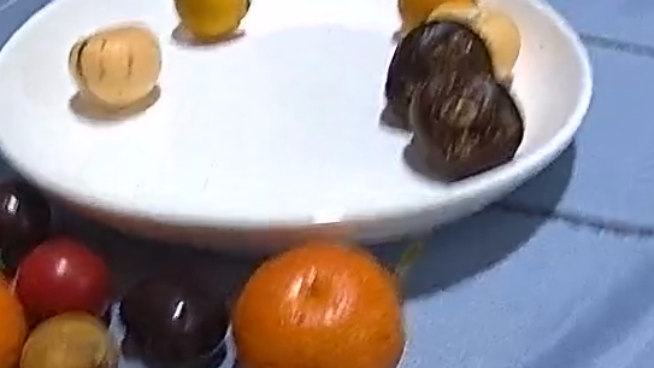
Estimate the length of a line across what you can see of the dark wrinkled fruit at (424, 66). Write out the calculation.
Actual size ≈ 4.4 cm
Opposite edges: (386, 91), (477, 34)
Size in the image = √((477 − 386)² + (91 − 34)²) = 107 px
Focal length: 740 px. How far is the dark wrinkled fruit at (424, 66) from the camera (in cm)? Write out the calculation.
Depth = focal length × actual size / size in the image = 740 × 4.4 / 107 = 30.4 cm
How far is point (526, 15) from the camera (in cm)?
33.0
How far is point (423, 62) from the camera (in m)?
0.283
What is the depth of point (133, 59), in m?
0.297
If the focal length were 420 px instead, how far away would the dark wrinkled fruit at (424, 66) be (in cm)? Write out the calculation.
Depth = focal length × actual size / size in the image = 420 × 4.4 / 107 = 17.3 cm
